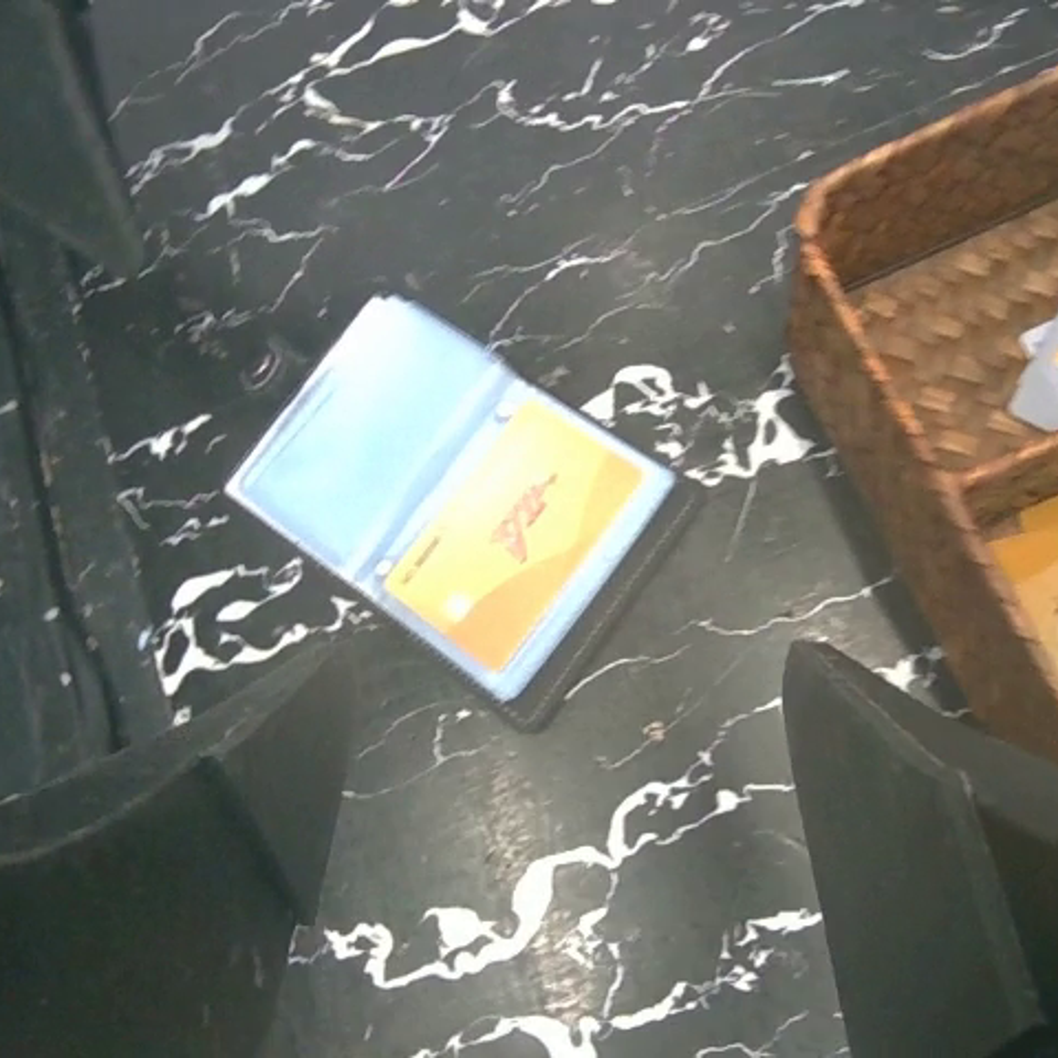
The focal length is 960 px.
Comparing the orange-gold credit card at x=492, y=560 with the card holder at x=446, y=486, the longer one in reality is the card holder.
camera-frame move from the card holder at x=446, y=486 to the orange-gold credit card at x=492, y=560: 18 mm right, 26 mm down and 11 mm back
